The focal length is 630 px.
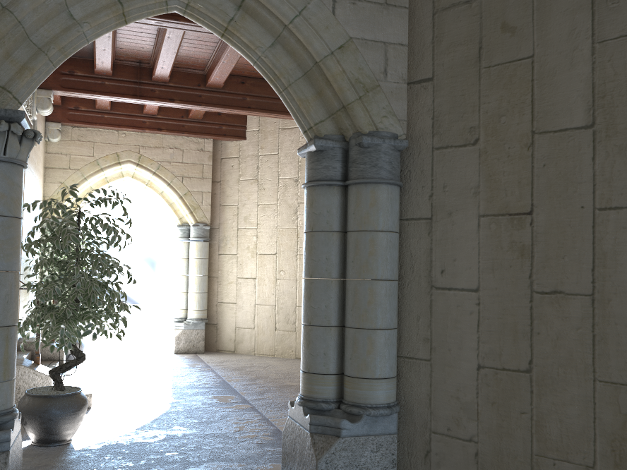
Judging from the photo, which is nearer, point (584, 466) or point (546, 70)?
point (584, 466)

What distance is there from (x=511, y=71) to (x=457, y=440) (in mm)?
1680

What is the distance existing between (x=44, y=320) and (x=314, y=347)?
184 cm

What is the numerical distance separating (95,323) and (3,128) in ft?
4.99

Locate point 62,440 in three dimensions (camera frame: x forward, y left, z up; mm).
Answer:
(3766, 1530, -1255)

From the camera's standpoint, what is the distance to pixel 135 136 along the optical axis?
8.31 metres

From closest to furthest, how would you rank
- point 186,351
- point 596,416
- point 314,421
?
1. point 596,416
2. point 314,421
3. point 186,351

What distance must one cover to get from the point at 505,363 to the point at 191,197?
6393mm

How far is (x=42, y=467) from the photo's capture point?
10.9 ft

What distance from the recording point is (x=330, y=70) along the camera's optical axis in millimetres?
2966

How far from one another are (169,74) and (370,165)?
4.24m

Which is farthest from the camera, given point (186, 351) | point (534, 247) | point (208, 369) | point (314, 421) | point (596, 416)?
point (186, 351)

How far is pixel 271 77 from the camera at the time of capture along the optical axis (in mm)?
3091

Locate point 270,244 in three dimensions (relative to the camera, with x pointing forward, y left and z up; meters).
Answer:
(8.38, 0.58, -0.13)

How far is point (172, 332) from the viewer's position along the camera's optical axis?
8.56m

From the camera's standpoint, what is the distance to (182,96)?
6930 mm

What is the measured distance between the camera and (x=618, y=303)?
2.42m

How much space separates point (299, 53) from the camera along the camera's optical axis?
3013 millimetres

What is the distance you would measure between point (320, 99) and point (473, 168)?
2.68ft

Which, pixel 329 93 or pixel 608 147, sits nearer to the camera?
pixel 608 147

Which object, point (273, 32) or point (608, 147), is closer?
point (608, 147)

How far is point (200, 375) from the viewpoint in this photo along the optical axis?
6.54 m

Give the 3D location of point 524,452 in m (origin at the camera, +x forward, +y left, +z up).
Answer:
(2.63, -0.90, -0.92)
